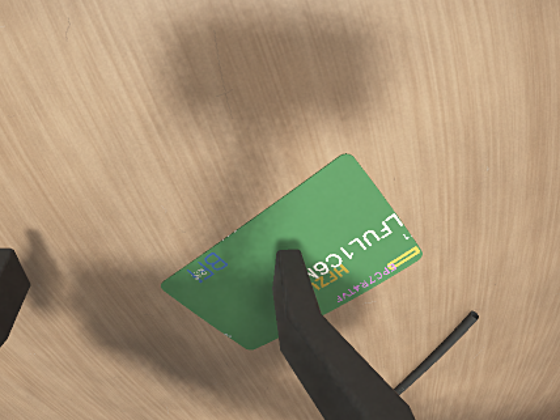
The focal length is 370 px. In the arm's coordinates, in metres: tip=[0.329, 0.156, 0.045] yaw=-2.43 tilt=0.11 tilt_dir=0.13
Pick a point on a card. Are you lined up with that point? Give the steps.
Card: at (331, 244)
Where the gripper would land: (148, 247)
Gap right in the image: about 0.064 m
Gap up in the image: about 0.005 m
Image right, in the arm's axes = (cos(yaw), sin(yaw)) = (cos(-2.43), sin(-2.43)) = (-0.757, -0.653)
Image up, in the arm's axes = (-sin(yaw), cos(yaw)) = (0.653, -0.757)
Move = gap right * image right + gap up * image up = 0.064 * (-0.757, -0.653) + 0.005 * (0.653, -0.757) = (-0.045, -0.046) m
Target = tip + move = (0.329, 0.156) + (-0.045, -0.046) = (0.284, 0.110) m
Length of the move = sqrt((-0.045)^2 + (-0.046)^2) = 0.064 m
Lined up (within 0.02 m)? 0.064 >= 0.02, so no
